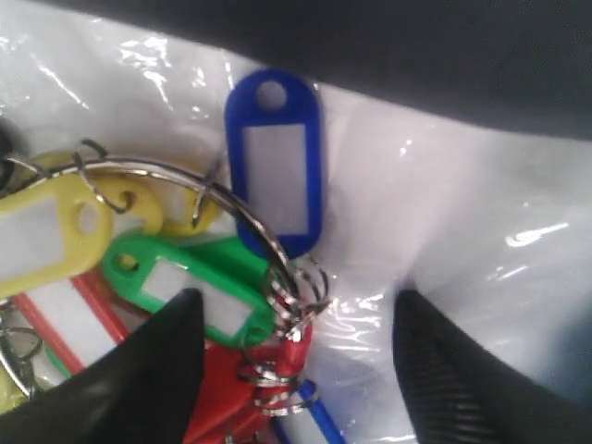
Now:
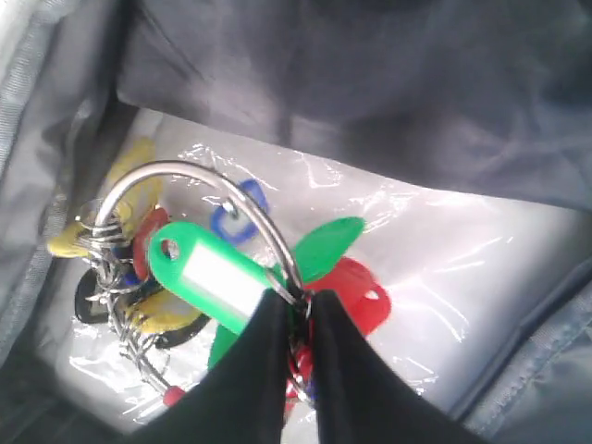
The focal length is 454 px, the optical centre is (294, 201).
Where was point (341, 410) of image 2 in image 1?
on the gripper
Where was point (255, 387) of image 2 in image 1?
on the gripper
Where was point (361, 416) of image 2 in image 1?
on the gripper
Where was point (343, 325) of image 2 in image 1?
on the gripper
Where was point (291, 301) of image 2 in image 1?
on the gripper
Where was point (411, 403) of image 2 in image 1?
on the gripper
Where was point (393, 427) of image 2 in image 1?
on the gripper
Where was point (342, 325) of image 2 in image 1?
on the gripper
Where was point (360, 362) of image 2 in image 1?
on the gripper
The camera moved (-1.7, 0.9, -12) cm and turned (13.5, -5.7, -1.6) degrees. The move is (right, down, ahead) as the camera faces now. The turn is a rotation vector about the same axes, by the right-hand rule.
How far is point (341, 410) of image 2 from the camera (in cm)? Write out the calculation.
In image 1: it moves with the camera, so can't triangulate
Depth ~ 6.8 cm
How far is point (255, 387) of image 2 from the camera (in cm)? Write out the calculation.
In image 1: it moves with the camera, so can't triangulate
Depth ~ 7.4 cm
